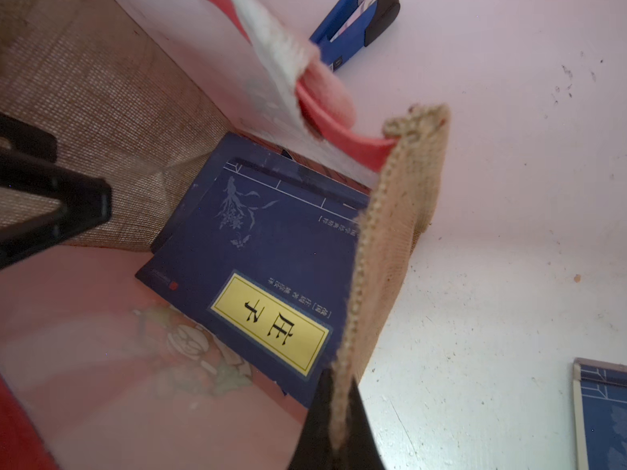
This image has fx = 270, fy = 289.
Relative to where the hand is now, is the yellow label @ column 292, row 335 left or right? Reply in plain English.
For alignment with the yellow label @ column 292, row 335, the direction of travel is left.

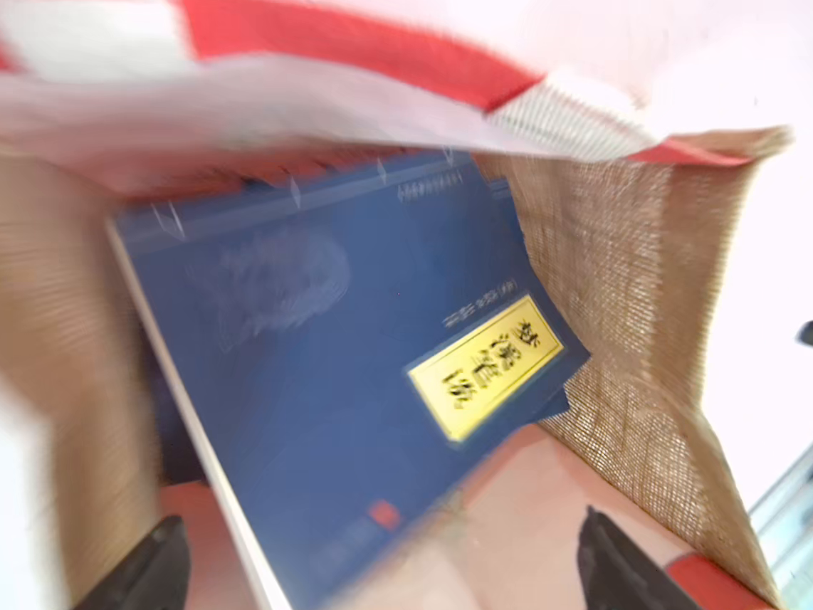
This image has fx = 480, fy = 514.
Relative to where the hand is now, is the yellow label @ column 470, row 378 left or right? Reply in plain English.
For alignment with the yellow label @ column 470, row 378, the direction of travel is right.

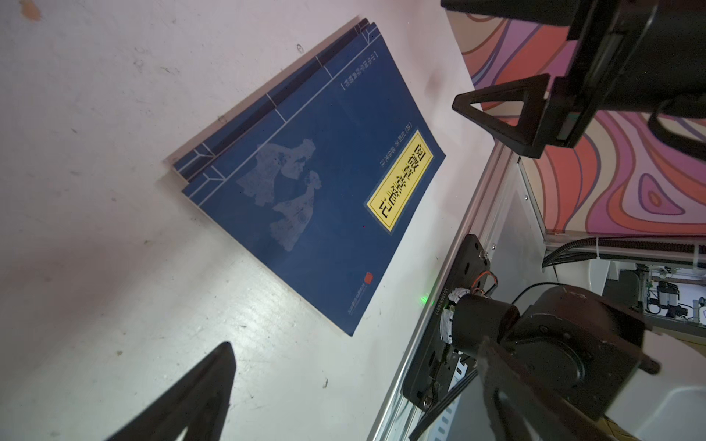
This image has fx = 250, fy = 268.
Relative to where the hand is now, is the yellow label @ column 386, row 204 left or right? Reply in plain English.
For alignment with the yellow label @ column 386, row 204, the direction of travel is right.

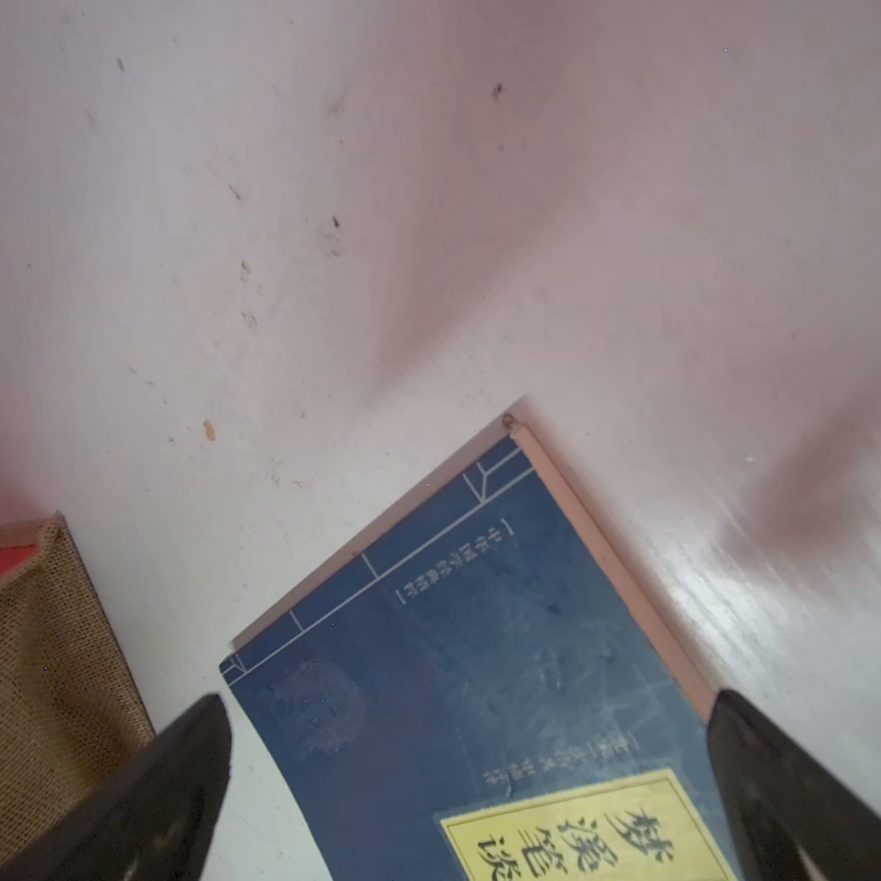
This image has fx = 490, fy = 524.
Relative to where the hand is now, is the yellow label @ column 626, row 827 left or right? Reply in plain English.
For alignment with the yellow label @ column 626, row 827, the direction of travel is right.

